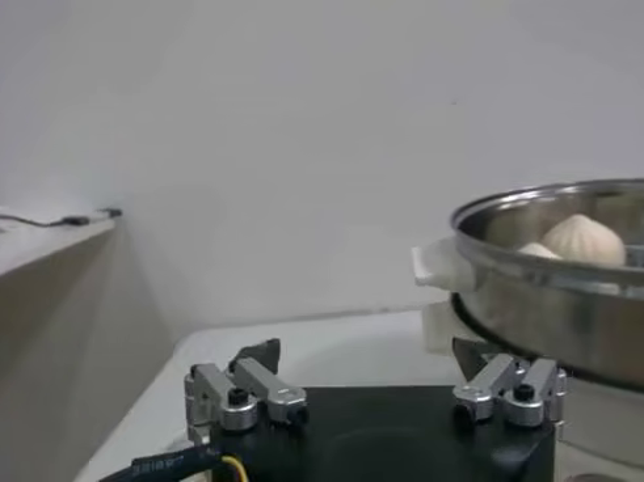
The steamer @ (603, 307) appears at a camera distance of 22.9cm.
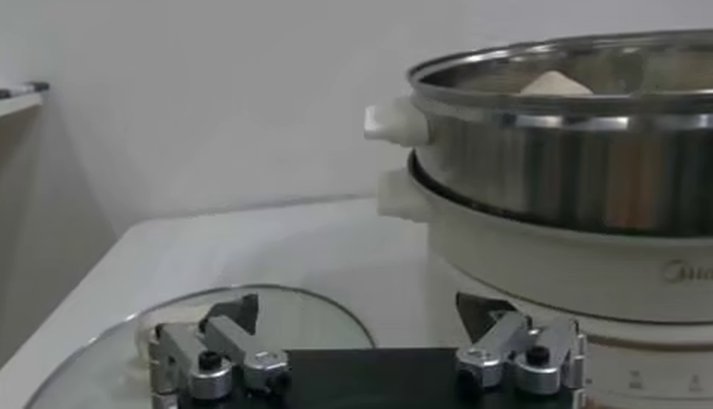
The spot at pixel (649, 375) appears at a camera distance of 29.1cm.
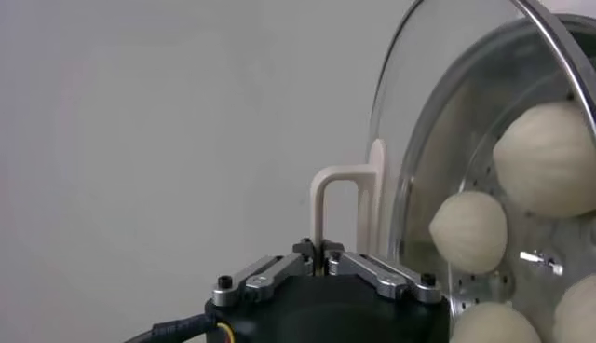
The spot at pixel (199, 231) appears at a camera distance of 56.6cm.
